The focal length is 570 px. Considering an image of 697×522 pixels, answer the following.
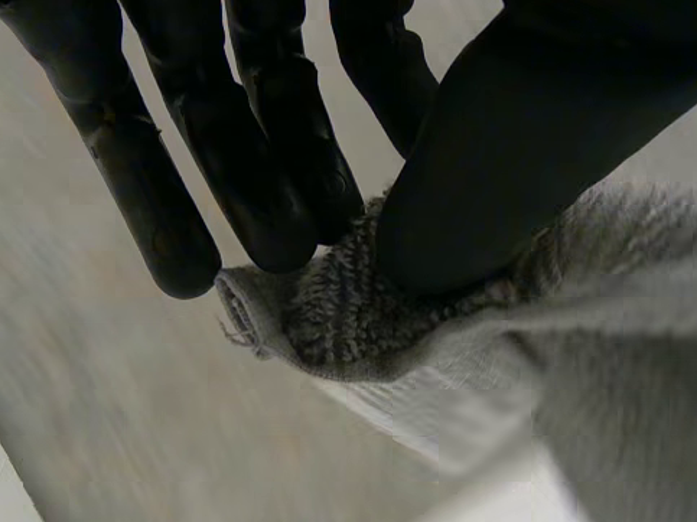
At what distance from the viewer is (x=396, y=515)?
63.4 cm

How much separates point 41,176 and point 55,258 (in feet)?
0.296

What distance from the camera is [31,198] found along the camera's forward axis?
607 millimetres

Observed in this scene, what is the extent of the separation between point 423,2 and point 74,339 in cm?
55.9

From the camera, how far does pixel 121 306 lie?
2.008 ft

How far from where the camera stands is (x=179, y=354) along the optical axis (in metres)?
0.616

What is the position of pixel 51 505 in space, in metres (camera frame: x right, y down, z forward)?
(-0.314, 0.259, 0.586)

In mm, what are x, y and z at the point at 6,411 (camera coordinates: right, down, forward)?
(-362, 160, 589)

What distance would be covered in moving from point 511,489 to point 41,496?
50.6 cm

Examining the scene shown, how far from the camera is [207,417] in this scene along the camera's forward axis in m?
0.615

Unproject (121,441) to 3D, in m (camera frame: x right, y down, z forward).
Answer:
(-0.244, 0.196, 0.602)

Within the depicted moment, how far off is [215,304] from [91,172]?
197mm

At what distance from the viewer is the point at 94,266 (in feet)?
2.005

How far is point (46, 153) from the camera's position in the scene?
0.612 m

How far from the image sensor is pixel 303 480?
2.045ft

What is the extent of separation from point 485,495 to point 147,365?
40.2 centimetres

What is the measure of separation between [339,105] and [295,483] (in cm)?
43.3

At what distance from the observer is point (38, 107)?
61.4 centimetres
